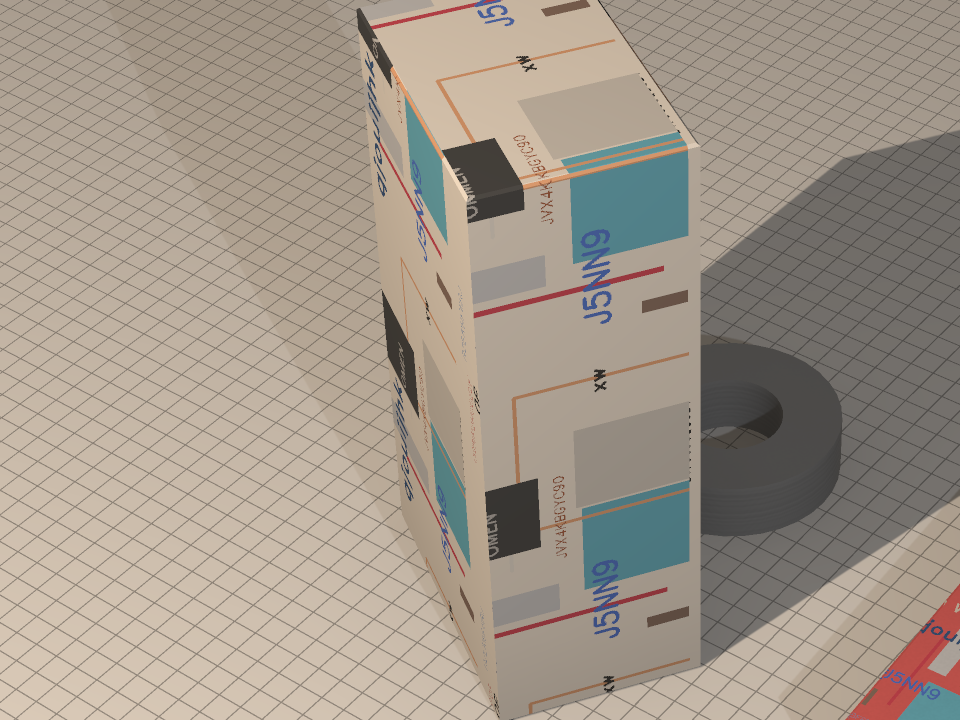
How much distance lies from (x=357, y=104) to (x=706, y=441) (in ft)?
0.728

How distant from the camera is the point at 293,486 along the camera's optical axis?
2.905ft

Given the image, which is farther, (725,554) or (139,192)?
(139,192)

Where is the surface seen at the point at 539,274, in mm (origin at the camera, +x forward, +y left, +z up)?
(710, -15, 21)

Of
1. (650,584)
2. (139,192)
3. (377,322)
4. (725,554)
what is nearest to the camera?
(650,584)

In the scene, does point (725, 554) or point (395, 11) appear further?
point (725, 554)

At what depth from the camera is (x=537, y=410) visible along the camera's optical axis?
0.738 meters

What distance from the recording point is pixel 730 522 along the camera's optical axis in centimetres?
85.5

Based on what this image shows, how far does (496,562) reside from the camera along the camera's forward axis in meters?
0.766

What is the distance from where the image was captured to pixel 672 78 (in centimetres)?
104.5

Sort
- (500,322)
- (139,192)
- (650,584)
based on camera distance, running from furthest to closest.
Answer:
1. (139,192)
2. (650,584)
3. (500,322)

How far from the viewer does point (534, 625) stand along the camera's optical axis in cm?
78.5

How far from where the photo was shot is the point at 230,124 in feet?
3.400

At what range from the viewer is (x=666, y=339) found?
0.737m

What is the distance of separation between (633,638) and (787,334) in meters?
0.164

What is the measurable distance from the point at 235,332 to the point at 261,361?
18 millimetres

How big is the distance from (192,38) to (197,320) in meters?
0.169

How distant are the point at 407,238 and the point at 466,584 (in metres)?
0.103

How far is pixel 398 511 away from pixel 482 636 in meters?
0.086

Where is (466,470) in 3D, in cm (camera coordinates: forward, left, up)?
(76.5, 0.4, -2.9)

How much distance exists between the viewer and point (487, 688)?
0.810m

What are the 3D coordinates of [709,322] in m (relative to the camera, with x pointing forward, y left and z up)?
(0.937, -0.074, 0.012)
